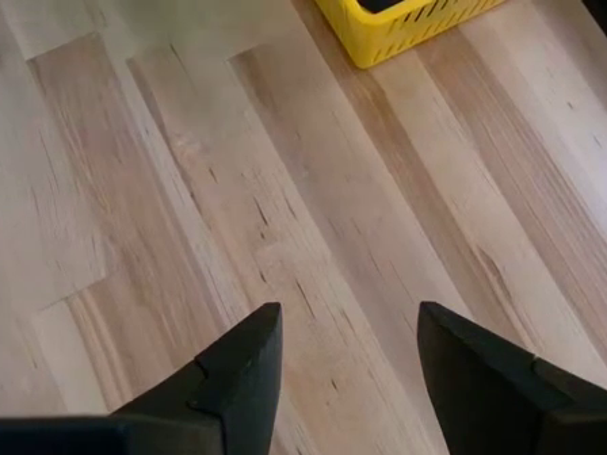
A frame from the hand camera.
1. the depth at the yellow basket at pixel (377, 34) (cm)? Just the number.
18.0
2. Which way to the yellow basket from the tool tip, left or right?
right
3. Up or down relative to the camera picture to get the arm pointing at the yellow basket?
up
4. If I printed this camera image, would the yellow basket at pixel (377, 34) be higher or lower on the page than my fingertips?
higher
